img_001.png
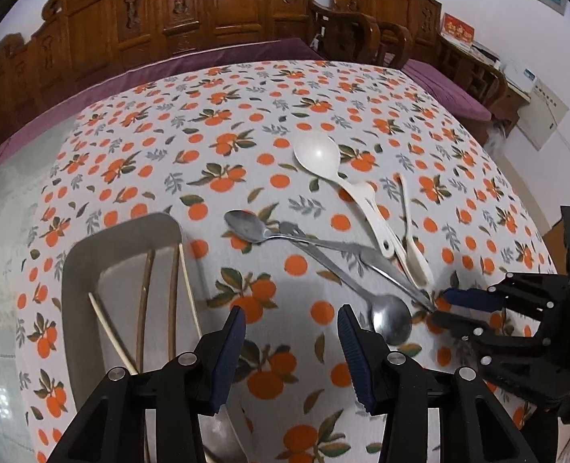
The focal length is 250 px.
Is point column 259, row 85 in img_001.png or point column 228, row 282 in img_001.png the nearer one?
Looks like point column 228, row 282 in img_001.png.

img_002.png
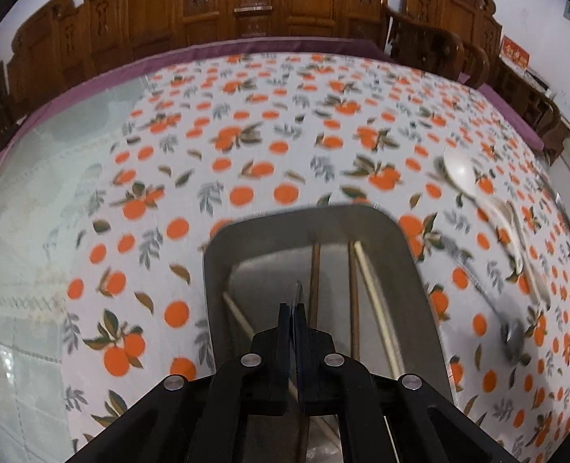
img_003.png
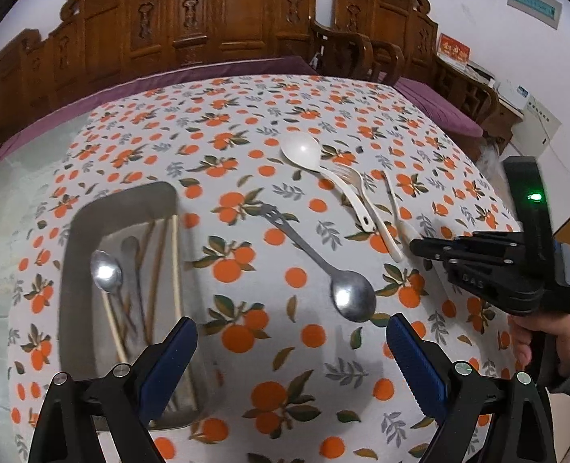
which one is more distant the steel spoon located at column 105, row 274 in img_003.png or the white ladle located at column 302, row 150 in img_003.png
The white ladle, it's more distant.

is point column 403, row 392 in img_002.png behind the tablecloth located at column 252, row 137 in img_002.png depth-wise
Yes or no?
No.

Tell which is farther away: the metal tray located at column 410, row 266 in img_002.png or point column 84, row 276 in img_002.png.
Looks like point column 84, row 276 in img_002.png.

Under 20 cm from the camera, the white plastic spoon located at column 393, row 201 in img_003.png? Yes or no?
No.

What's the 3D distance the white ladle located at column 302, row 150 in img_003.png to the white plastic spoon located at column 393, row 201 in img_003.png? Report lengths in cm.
~13.9 cm

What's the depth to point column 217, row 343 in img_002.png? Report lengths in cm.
The camera is 12.4 cm from point column 217, row 343 in img_002.png.

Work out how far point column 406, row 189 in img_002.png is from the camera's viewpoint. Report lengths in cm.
That's 23.5 cm.

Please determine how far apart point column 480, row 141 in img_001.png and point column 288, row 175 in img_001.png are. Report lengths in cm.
About 125.4 cm.

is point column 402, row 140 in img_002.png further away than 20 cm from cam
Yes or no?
Yes.

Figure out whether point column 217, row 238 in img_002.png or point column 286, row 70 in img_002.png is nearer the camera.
Point column 217, row 238 in img_002.png.

